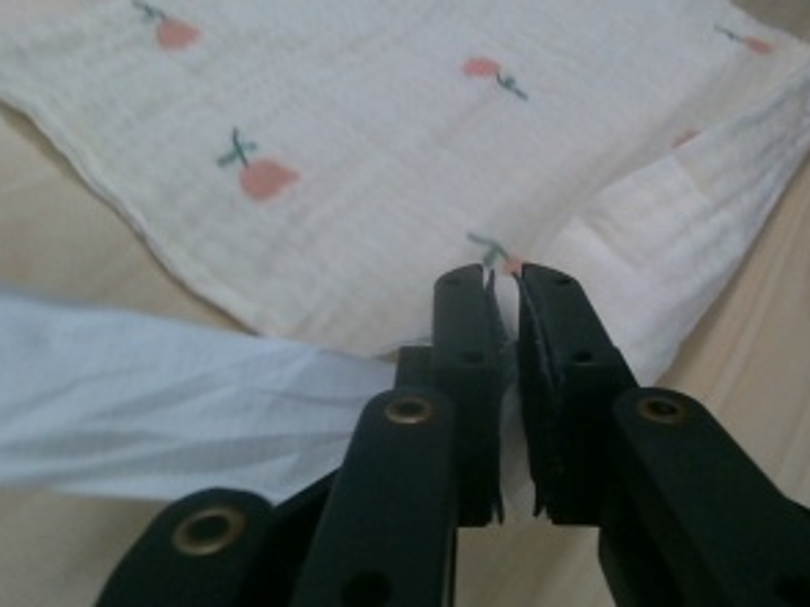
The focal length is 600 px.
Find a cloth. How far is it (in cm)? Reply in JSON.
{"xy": [358, 119], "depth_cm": 20.4}
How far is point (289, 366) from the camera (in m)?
0.139
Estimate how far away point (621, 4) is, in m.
0.281
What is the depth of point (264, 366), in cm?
13.7
